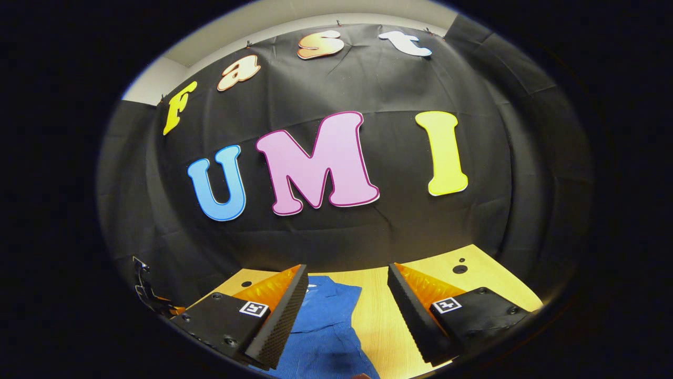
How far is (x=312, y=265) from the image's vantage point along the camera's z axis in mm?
627

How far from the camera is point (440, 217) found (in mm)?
490

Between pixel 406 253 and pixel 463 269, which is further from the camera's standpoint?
pixel 406 253

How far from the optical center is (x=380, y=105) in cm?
43.4

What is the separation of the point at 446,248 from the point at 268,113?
873 millimetres

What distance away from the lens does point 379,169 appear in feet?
1.566

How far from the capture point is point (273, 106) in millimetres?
477

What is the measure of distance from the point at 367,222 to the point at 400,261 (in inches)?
9.70

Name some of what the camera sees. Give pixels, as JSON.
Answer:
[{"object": "garment", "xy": [326, 331]}, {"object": "table", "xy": [488, 273]}]

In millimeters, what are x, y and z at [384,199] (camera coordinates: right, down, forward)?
(139, 18, 499)

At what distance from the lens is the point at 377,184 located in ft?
1.605

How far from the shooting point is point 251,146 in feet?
1.703

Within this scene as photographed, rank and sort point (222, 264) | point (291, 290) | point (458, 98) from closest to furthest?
point (291, 290) → point (458, 98) → point (222, 264)

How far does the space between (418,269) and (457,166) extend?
431 millimetres

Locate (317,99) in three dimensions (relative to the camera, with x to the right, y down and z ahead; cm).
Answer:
(-6.9, -34.2, 45.5)

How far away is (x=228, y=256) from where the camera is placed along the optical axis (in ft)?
2.224

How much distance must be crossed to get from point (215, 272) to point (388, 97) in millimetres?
1334

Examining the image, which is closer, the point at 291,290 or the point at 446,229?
the point at 291,290
